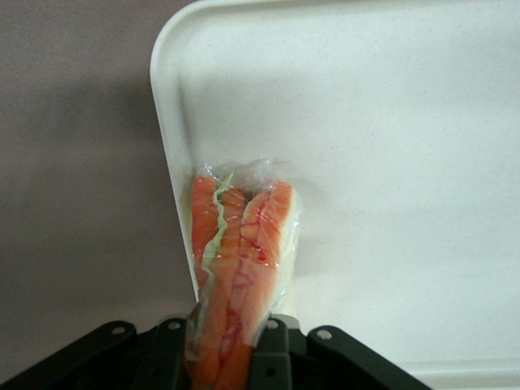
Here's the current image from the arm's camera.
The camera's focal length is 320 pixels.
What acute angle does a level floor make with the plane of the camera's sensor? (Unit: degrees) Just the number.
23
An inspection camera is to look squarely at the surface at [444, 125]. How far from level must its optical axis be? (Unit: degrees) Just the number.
89
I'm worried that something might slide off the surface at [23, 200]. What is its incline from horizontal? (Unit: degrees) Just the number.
0
